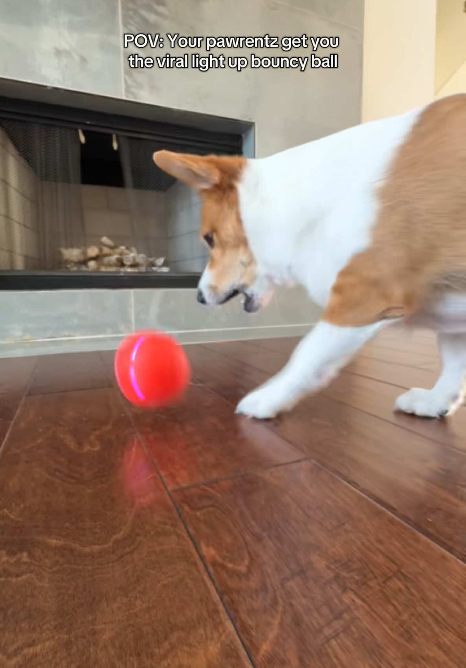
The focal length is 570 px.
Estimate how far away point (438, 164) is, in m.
0.411
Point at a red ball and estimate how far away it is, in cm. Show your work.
Location: (151, 369)
Opposite edges: (130, 335), (172, 402)
Span in pixels = sqrt((172 - 130)**2 + (402 - 335)**2) = 79 px
Actual span ~ 7.0 cm
Distance = focal length * actual span / span in pixels = 570 * 7.0 / 79 = 50.5 cm
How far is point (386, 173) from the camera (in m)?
0.423
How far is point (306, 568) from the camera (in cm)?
27.9
